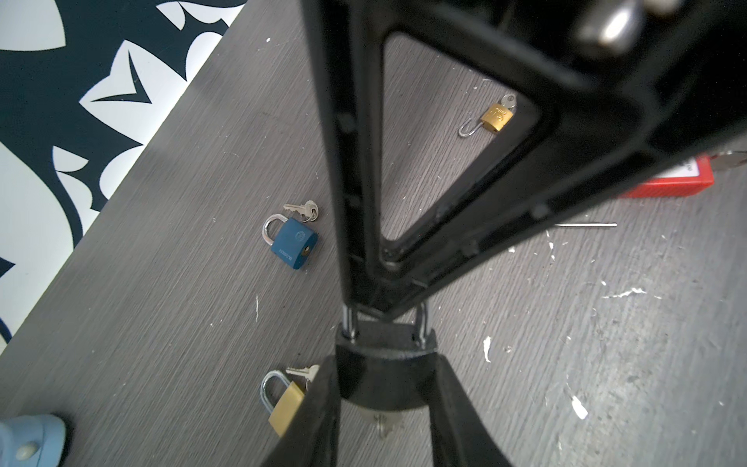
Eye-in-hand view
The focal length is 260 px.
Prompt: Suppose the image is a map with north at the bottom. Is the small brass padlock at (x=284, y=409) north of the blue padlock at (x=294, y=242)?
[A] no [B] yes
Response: B

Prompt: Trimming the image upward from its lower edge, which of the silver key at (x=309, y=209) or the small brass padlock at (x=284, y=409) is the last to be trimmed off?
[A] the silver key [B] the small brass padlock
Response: A

